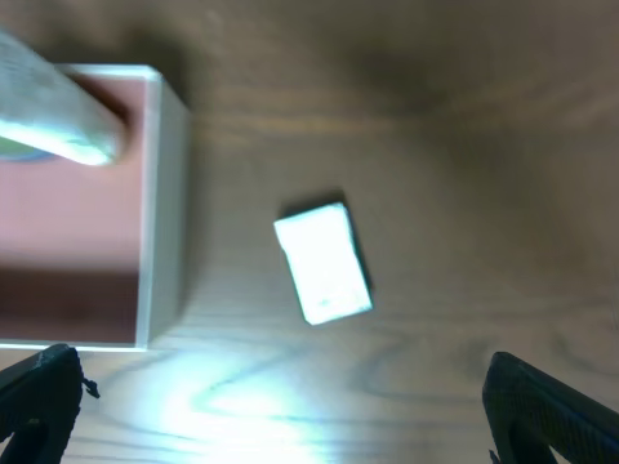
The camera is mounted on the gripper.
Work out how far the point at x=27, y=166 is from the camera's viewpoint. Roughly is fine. 0.35 m
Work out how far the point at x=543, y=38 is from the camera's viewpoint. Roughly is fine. 0.38 m
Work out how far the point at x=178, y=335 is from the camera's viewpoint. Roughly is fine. 0.36 m
